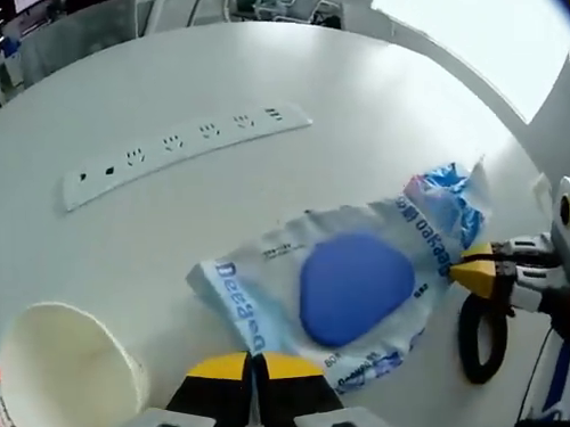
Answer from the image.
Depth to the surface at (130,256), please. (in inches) Maybe 6.6 in.
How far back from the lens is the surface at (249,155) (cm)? Somewhere near 24.1 cm.
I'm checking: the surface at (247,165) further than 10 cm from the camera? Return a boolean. True
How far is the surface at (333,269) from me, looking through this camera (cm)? The depth is 16.4 cm.
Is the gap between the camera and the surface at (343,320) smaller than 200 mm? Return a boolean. True
